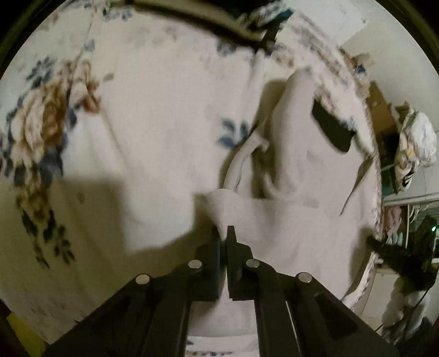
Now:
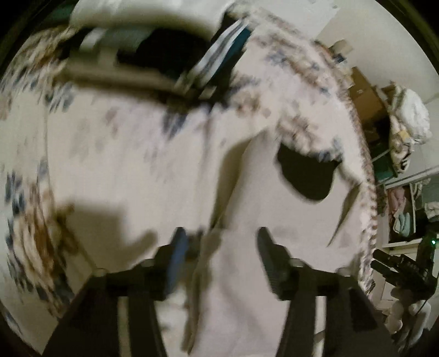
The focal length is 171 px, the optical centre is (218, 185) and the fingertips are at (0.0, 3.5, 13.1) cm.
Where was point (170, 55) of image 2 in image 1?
out of view
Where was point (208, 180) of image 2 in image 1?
[253, 90]
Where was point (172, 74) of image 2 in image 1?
[234, 12]
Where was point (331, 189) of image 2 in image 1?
[349, 150]
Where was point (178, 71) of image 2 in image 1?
[241, 11]
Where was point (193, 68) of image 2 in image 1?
[254, 11]
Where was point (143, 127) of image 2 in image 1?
[200, 42]
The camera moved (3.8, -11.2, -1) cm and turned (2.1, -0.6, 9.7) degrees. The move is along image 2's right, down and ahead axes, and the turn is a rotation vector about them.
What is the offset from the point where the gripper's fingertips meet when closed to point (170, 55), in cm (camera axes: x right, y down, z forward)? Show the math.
Same point in image 1: out of view, so can't triangulate
Estimated depth: about 14.0 cm
Right of the camera: about -5.2 cm
Down from the camera: about -14.3 cm
From the fingertips = (right, down, depth) - fingertips = (-5.2, -14.3, 14.0) - (0.0, 3.5, 13.1) = (-5.2, -17.8, 0.9) cm
Would the fingertips close on that exact spot? no
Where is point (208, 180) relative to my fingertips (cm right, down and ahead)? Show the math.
Same point in image 1: (253, 90)
Lens distortion: too large to triangulate
Estimated depth: about 20.2 cm
Right of the camera = (x - centre x) * depth / focal length = (208 - 218) * 20.2 / 171 = -1.2 cm
Down from the camera = (y - centre y) * depth / focal length = (180 - 185) * 20.2 / 171 = -0.6 cm
From the fingertips = (right, down, depth) - fingertips = (-1.2, -0.6, 20.2) - (0.0, 3.5, 13.1) = (-1.2, -4.1, 7.1) cm
Would the fingertips close on that exact spot? no
